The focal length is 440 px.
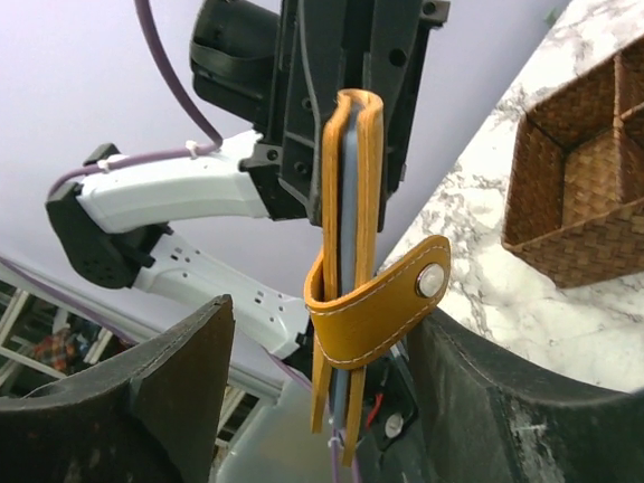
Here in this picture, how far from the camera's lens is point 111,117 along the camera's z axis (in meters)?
0.705

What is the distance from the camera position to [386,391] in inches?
21.97

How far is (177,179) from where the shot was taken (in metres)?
0.369

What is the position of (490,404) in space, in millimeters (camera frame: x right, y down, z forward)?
(26, 25, 66)

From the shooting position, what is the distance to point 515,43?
752 mm

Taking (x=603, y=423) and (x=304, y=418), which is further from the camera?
(x=304, y=418)

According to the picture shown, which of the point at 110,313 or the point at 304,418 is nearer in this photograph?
the point at 304,418

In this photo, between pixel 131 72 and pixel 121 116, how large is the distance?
0.071 meters

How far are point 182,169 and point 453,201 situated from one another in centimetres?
44.7

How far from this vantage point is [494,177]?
0.612 meters

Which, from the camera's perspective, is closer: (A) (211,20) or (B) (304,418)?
(A) (211,20)

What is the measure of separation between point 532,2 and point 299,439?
0.835m

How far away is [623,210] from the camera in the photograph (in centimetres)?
29.9

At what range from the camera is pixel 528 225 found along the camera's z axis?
42.3 cm

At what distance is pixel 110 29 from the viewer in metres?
0.668

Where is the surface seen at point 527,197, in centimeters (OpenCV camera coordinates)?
(20.9, -4.5, 43.8)

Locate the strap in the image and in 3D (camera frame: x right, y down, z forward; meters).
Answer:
(384, 294), at (0.016, 0.013, 0.109)

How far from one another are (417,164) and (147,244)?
1.671ft
